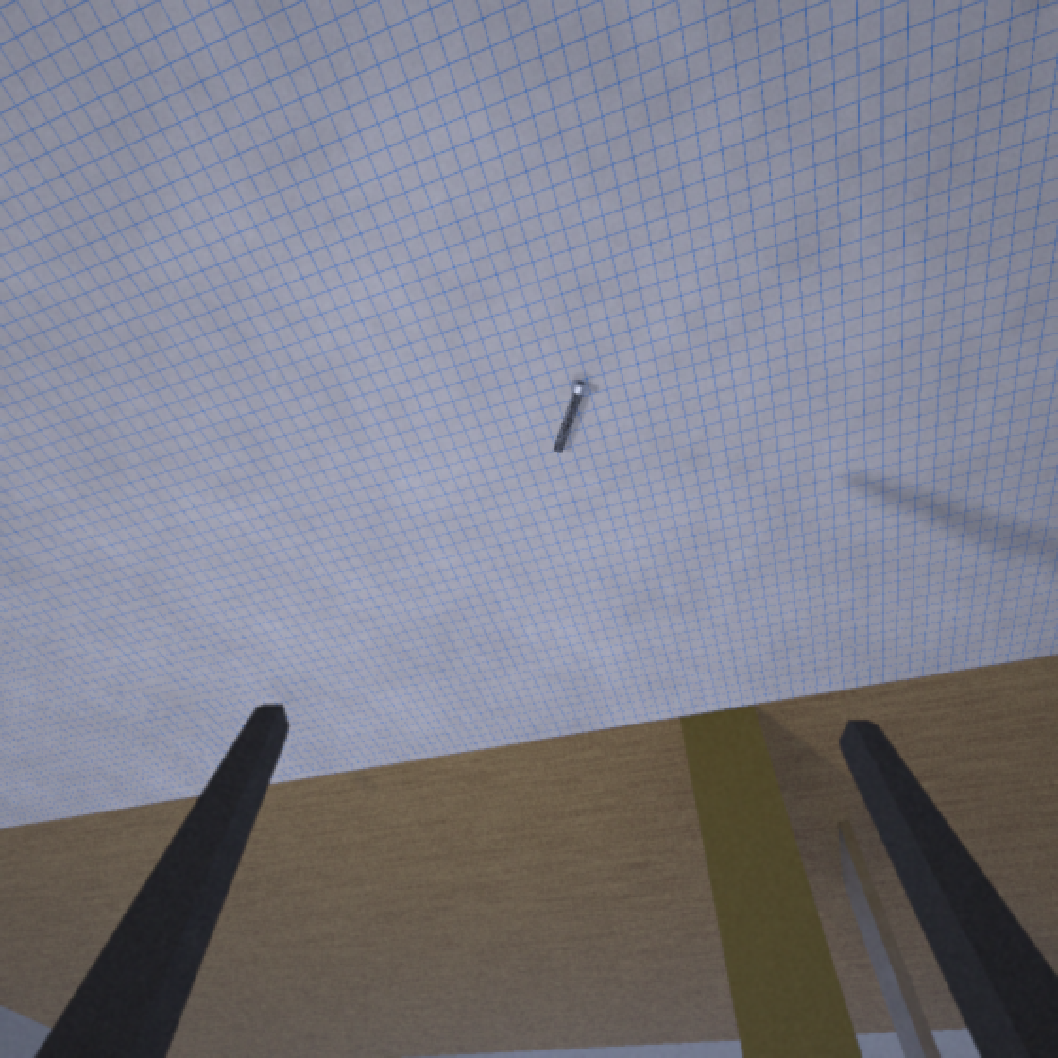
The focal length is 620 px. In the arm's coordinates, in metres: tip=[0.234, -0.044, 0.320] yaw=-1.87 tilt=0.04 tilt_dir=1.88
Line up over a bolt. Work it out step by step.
Bolt: at (571, 412)
Going straight down, the gripper lands at: (563, 330)
Offset right in the picture: about 0.007 m
Offset up in the picture: about -0.042 m
Picture right, in the arm's axes = (cos(yaw), sin(yaw)) = (cos(-1.87), sin(-1.87)) = (-0.295, -0.956)
Picture up, in the arm's axes = (-sin(yaw), cos(yaw)) = (0.956, -0.295)
Move = offset right * picture right + offset up * picture up = 0.007 * (-0.295, -0.956) + (-0.042) * (0.956, -0.295) = (-0.042, 0.006) m
Goal = tip + move = (0.234, -0.044) + (-0.042, 0.006) = (0.192, -0.038) m
Length of the move = sqrt((-0.042)^2 + 0.006^2) = 0.042 m
Lined up to begin with (within 0.02 m)? 0.042 >= 0.02, so no
